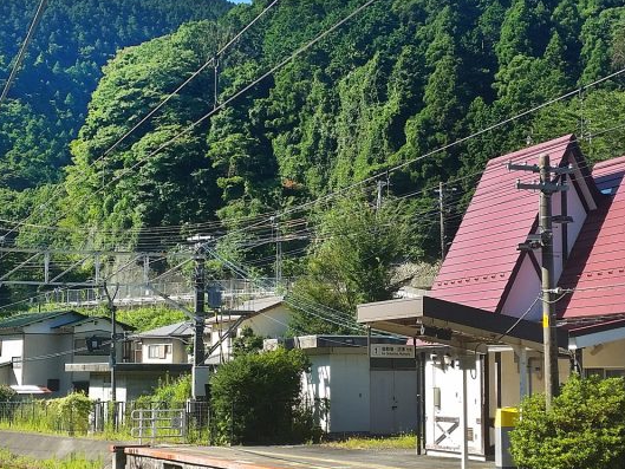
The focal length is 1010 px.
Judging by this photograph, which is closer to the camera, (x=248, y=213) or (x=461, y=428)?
(x=461, y=428)

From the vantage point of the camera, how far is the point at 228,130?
74.9m

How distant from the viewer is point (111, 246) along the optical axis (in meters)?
71.6

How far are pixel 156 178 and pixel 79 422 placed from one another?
38326 mm

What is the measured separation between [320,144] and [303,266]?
52.8ft

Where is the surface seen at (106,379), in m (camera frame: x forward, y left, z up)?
(42.53, 8.79, -6.21)

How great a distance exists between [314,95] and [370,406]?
47677mm

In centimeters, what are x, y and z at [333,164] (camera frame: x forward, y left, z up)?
(7186, -148, 493)

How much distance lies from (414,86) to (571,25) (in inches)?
470

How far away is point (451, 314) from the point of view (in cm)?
1774

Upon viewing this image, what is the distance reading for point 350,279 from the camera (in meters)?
45.4

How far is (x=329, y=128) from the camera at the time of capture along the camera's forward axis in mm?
73948

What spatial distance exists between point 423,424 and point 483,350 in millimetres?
5276

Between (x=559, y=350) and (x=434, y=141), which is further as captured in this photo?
(x=434, y=141)

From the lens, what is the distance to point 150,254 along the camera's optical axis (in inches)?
1129

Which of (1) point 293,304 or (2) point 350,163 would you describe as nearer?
(1) point 293,304

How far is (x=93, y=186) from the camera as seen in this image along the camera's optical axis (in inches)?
3074

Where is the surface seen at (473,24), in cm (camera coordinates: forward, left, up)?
(7393, -1151, 1510)

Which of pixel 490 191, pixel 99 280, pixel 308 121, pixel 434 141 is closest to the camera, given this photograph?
pixel 490 191

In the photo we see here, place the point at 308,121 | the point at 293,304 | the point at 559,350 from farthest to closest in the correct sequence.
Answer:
the point at 308,121 → the point at 293,304 → the point at 559,350

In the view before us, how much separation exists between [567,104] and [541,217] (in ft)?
139

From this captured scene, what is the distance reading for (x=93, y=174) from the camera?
257ft

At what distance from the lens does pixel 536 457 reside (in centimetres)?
1652
